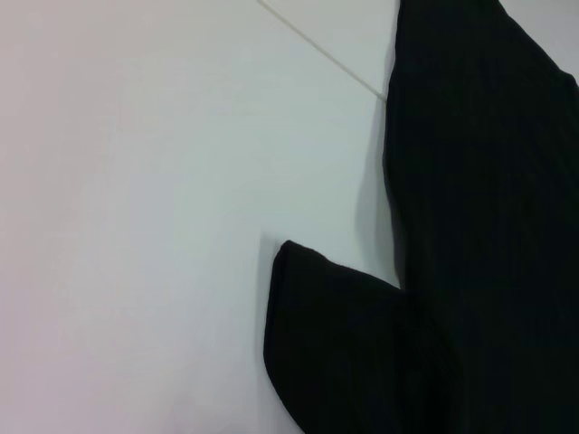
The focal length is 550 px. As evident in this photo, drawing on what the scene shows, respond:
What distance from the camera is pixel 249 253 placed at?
0.23 metres

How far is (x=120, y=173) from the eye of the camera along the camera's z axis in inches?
8.11

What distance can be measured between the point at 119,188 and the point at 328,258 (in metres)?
0.10

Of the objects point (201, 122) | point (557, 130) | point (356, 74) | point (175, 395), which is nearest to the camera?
point (175, 395)

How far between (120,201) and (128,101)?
0.05 meters

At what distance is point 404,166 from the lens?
323 millimetres

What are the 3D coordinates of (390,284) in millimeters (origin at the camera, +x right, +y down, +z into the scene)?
(52, 31, 266)

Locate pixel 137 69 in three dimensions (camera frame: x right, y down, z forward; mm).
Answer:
(-61, -64, 233)

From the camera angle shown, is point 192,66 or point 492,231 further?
point 492,231

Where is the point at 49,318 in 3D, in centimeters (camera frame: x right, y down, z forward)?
(-7.1, 3.0, 16.8)

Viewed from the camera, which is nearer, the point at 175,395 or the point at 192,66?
the point at 175,395

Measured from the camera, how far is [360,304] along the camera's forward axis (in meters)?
0.25

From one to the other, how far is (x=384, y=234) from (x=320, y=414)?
0.355ft

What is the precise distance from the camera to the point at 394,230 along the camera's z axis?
11.65 inches

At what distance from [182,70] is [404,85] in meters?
0.17

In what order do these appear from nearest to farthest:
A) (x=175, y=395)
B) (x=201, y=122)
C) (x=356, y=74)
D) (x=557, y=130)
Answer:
(x=175, y=395)
(x=201, y=122)
(x=356, y=74)
(x=557, y=130)

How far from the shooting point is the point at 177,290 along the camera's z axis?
0.20 metres

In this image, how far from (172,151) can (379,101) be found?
162mm

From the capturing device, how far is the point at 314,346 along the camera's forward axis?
221 millimetres

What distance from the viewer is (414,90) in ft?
1.21

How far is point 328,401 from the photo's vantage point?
216 millimetres

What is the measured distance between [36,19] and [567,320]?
0.34m

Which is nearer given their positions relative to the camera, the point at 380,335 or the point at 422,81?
the point at 380,335
